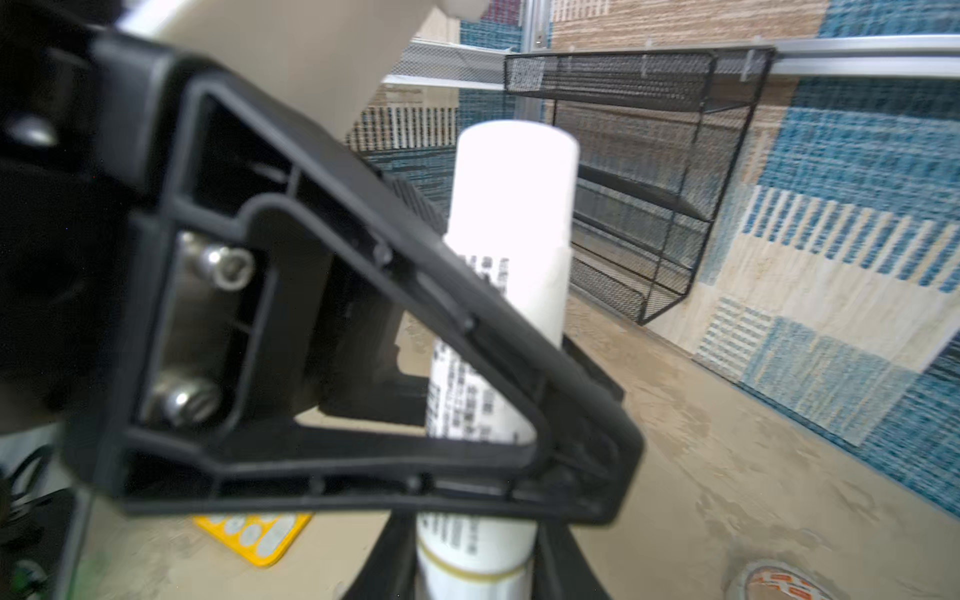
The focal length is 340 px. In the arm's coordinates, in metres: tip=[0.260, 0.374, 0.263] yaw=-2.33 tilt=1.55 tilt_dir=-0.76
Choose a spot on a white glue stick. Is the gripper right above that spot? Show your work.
White glue stick: pixel (511, 208)
Spot straight below the gripper: (471, 489)
Error right in the image ≈ 0.004 m
Error up in the image ≈ 0.001 m
Image right, in the arm's axes = (cos(yaw), sin(yaw)) = (cos(-2.33), sin(-2.33)) = (-0.688, -0.725)
Image up, in the arm's axes = (-sin(yaw), cos(yaw)) = (0.725, -0.688)
Move = error right × image right + error up × image up = 0.004 × (-0.688, -0.725) + 0.001 × (0.725, -0.688) = (-0.002, -0.004) m
New position = tip + move = (0.260, 0.374) + (-0.002, -0.004) = (0.258, 0.370) m
Length of the move = √((-0.002)² + (-0.004)²) = 0.004 m
Lined up (within 0.02 m)? 0.004 < 0.02, so yes
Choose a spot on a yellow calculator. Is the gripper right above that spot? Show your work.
Yellow calculator: pixel (253, 536)
Spot straight below the gripper: (471, 489)
Error right in the image ≈ -0.179 m
Error up in the image ≈ 0.110 m (as if seen from straight overhead; perspective puts the point's pixel below the landing spot)
Image right, in the arm's axes = (cos(yaw), sin(yaw)) = (cos(-2.33), sin(-2.33)) = (-0.688, -0.725)
Image up, in the arm's axes = (-sin(yaw), cos(yaw)) = (0.725, -0.688)
Move = error right × image right + error up × image up = -0.179 × (-0.688, -0.725) + 0.110 × (0.725, -0.688) = (0.203, 0.054) m
New position = tip + move = (0.260, 0.374) + (0.203, 0.054) = (0.463, 0.428) m
Length of the move = √(0.203² + 0.054²) = 0.210 m
Lined up (within 0.02 m)? 0.210 ≥ 0.02, so no
